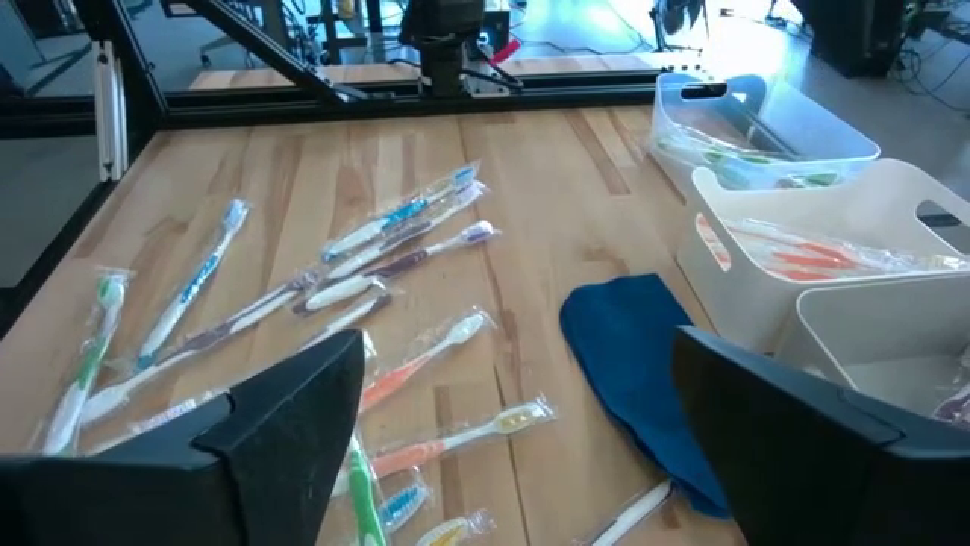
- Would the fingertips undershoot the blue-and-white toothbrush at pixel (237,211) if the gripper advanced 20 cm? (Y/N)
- Y.
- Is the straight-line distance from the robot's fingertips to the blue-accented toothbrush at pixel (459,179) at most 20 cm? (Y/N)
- N.
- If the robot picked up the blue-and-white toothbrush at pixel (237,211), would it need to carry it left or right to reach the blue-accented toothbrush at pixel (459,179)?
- Right.
